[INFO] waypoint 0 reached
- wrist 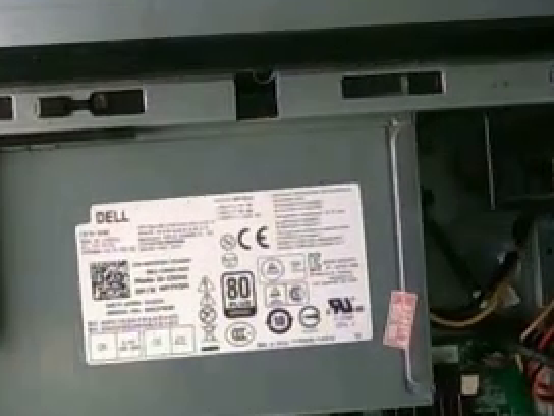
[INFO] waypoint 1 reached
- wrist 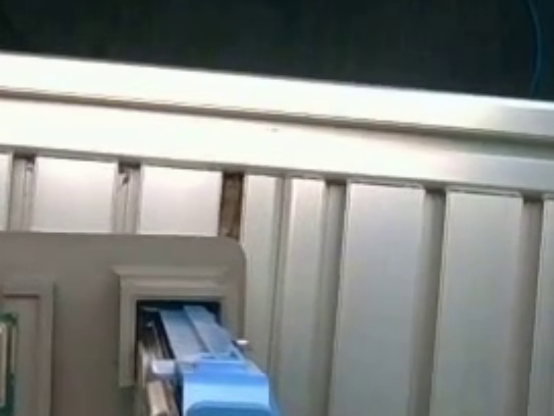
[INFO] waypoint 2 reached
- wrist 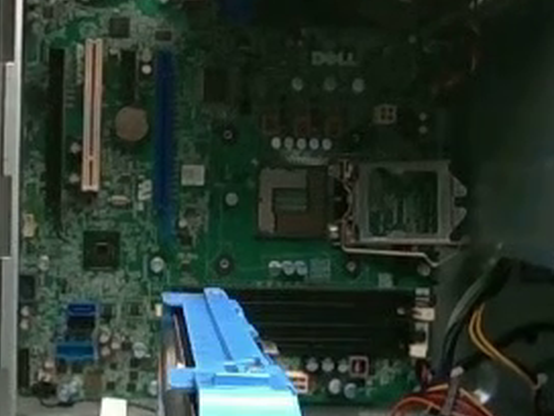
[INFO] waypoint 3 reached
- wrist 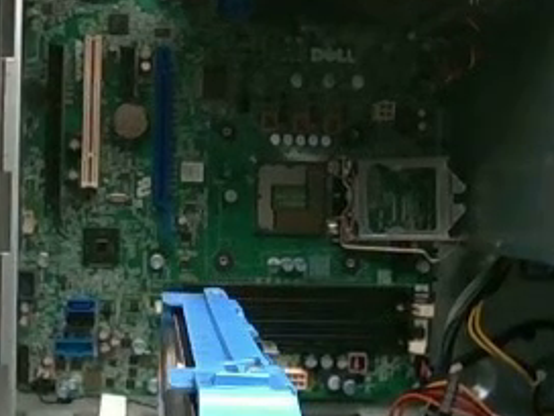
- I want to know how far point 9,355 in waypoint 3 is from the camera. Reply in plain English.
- Its depth is about 31.0 cm.
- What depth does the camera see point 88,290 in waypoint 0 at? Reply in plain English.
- It's about 21.1 cm away.
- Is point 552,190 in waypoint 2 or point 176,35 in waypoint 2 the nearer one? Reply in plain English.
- Point 552,190 in waypoint 2 is in front.
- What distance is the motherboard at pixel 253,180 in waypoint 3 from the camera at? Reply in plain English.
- About 47.2 cm from the camera.
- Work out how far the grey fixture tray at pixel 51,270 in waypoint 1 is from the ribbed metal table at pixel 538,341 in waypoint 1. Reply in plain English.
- 19.0 cm
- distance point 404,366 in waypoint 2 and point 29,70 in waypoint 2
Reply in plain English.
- About 27.9 cm, straight-line.
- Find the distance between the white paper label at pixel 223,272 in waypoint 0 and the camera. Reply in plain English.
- Maybe 21.7 cm.
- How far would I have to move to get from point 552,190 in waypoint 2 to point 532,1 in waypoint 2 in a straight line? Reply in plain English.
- Roughly 9.1 cm.
